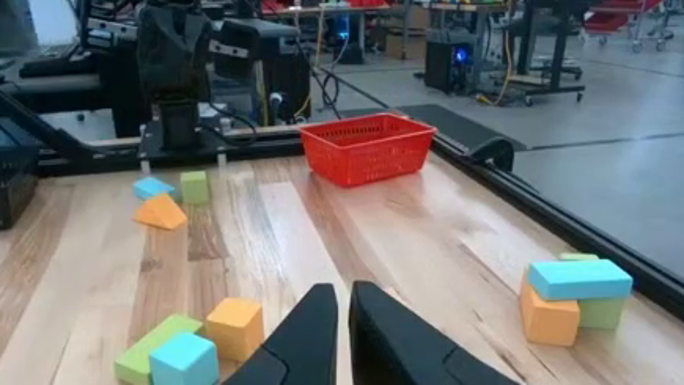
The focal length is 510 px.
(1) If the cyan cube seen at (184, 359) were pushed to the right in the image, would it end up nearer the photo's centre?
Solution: Yes.
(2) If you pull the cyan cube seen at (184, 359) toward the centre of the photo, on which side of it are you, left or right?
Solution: Right.
